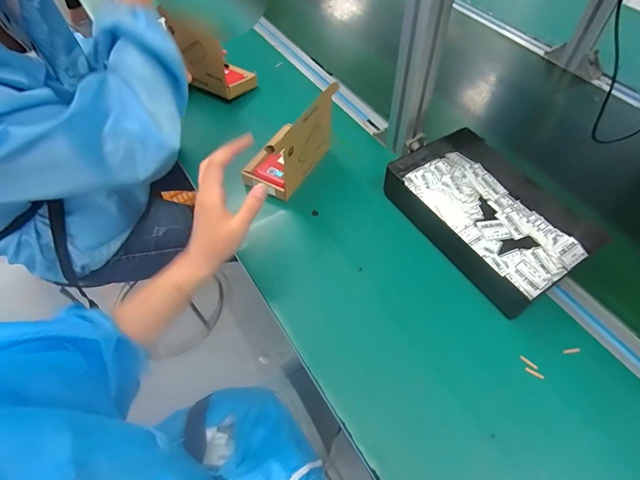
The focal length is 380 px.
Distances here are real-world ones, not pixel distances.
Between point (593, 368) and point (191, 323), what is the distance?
1.117 meters

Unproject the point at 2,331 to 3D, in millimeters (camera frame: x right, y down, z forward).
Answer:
(-228, 66, 282)

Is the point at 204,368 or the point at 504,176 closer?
the point at 504,176

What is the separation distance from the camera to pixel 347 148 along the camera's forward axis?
24.22 inches

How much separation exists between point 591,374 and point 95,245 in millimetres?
794

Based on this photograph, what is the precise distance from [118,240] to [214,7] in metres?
0.706

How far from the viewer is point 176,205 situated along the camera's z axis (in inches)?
33.58

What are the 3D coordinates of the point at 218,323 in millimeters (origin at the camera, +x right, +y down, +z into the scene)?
(-335, 278, 1266)

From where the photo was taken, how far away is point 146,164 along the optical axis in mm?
535

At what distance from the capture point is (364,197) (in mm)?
564

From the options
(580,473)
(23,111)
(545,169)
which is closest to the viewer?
(580,473)

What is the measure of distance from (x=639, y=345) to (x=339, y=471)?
2.752 feet

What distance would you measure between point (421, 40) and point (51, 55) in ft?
1.777

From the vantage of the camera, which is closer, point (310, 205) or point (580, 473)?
point (580, 473)

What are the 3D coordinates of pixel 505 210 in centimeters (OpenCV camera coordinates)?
(26.6, -4.3, 52.9)

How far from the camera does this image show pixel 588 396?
396 millimetres

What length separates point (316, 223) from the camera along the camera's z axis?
55.8cm

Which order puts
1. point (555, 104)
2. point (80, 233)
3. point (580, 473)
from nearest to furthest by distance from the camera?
point (580, 473), point (80, 233), point (555, 104)

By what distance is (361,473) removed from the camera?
997mm

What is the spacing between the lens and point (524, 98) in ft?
2.965

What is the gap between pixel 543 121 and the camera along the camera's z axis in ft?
2.790

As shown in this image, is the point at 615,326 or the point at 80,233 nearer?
the point at 615,326

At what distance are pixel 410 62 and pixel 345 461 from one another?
993 mm
